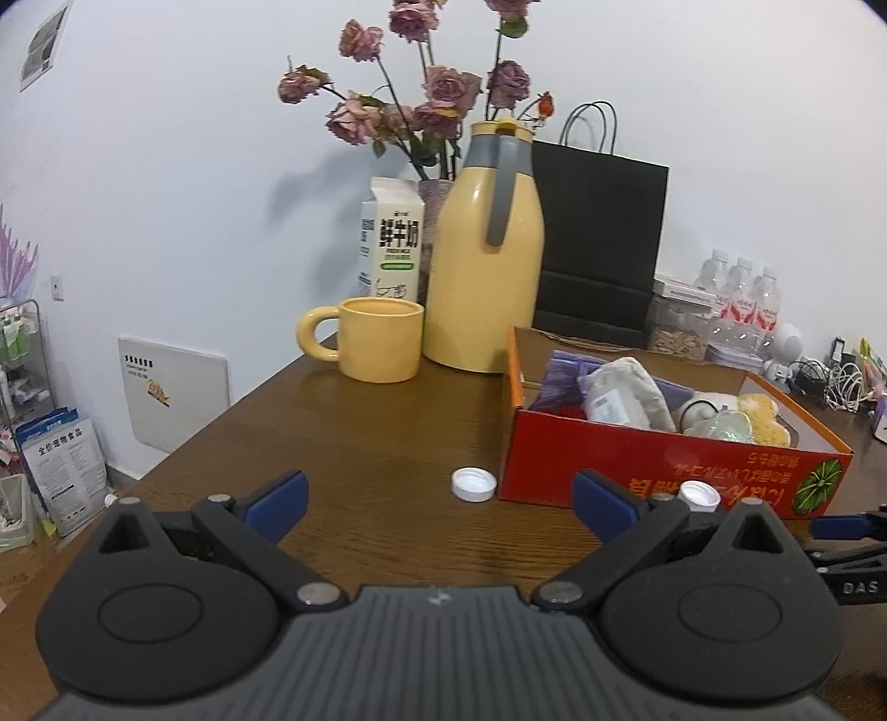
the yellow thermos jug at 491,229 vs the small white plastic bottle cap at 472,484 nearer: The small white plastic bottle cap
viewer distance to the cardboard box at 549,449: 25 cm
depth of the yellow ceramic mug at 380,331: 42 cm
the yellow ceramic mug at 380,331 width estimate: 14 cm
